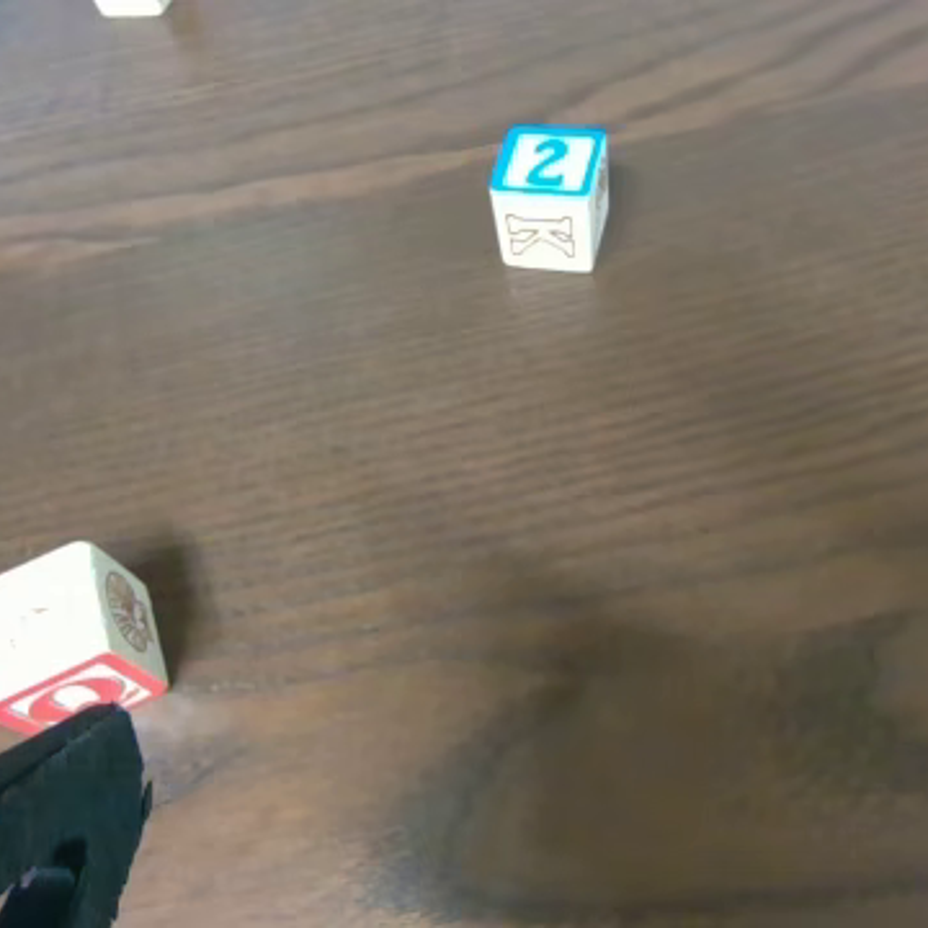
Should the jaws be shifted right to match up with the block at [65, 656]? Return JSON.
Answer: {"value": false}
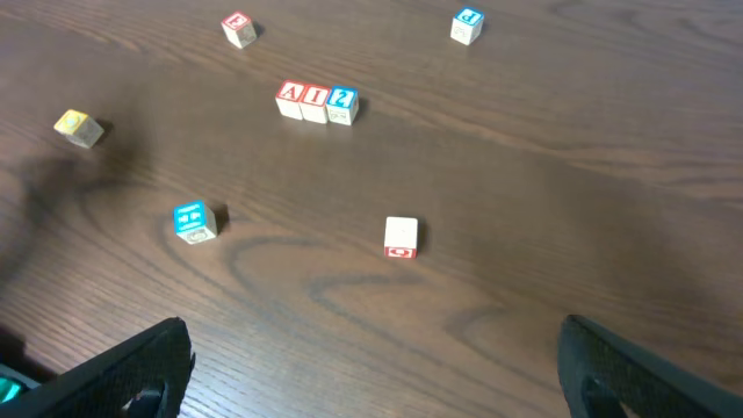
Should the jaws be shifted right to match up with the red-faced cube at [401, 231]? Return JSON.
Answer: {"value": true}
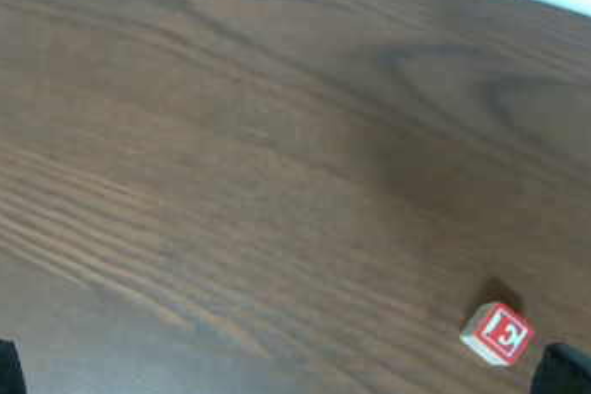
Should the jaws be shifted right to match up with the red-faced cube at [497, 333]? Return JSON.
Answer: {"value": true}
